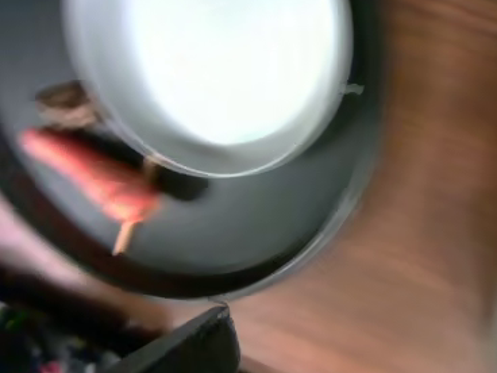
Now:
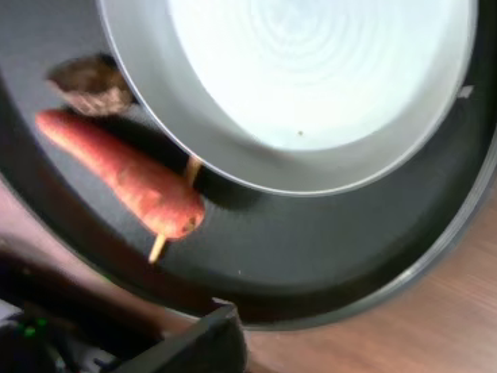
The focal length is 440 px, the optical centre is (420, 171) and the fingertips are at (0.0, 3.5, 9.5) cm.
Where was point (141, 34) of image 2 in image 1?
[102, 61]
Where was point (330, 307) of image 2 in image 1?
[260, 276]
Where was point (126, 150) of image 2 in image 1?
[93, 153]
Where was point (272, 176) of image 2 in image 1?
[212, 164]
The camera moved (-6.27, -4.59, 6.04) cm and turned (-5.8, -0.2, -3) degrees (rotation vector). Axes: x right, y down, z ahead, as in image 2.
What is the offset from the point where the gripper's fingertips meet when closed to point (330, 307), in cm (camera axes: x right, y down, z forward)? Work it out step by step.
Match in image 1: (260, 276)
Lens distortion: small
Corrected for the turn = (260, 276) rotated by (5.8, 0.2, 3) degrees = (261, 222)
Parallax in y = 222 - 307 = -85 px
Pixels from centre = 222 - 171 = 51 px
Depth = (focal length × move down - pixels from centre × move ahead) / parallax = (440 × (-4.59) - 51 × 6.04) / (-85) = (-2019.6 - 308.04) / (-85) = -2327.64 / (-85) = 27.4 cm
Right of the camera = (x - centre x) × depth / focal length = (330 - 420) × 27.4 / 440 = -5.6 cm
Down from the camera = (y - centre y) × depth / focal length = (307 - 171) × 27.4 / 440 = 8.5 cm
Offset = (right, down, depth) - fingertips = (-5.6, 8.5, 27.4) - (0.0, 3.5, 9.5) = (-5.6, 5.0, 17.9) cm
If I closed now, would that point be between the fingertips? no
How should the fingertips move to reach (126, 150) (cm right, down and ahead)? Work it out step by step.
Match in image 1: (93, 153)
Lens distortion: small
Corrected for the turn = (93, 153) rotated by (5.8, 0.2, 3) degrees = (94, 91)
Parallax in y = 91 - 150 = -59 px
Pixels from centre = 91 - 171 = -80 px
Depth = (focal length × move down - pixels from centre × move ahead) / parallax = (440 × (-4.59) - (-80) × 6.04) / (-59) = (-2019.6 - (-483.2)) / (-59) = -1536.4 / (-59) = 26.0 cm
Right of the camera ≈ -17.5 cm
Down from the camera ≈ -1.2 cm
Offset = (right, down, depth) - fingertips = (-17.5, -1.2, 26.0) - (0.0, 3.5, 9.5) = (-17.5, -4.7, 16.5) cm
If I closed now, would that point be between the fingertips? no
